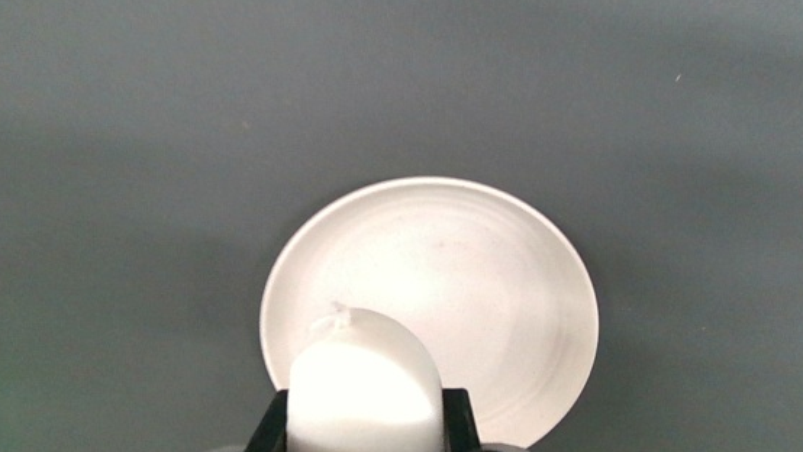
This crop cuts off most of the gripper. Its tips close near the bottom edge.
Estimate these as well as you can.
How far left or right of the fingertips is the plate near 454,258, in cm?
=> Approximately 3.7 centimetres to the right.
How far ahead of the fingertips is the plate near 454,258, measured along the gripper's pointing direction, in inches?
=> About 7.0 inches along the axis.
